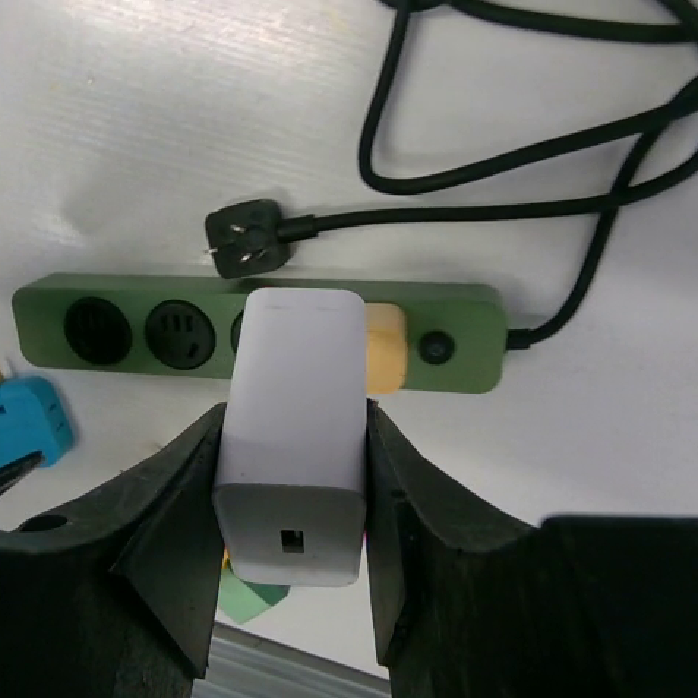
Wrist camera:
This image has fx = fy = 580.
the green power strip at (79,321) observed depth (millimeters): 293
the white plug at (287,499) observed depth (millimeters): 113
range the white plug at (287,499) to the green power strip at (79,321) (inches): 8.6
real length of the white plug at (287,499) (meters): 0.072
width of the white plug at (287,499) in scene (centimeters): 2.9
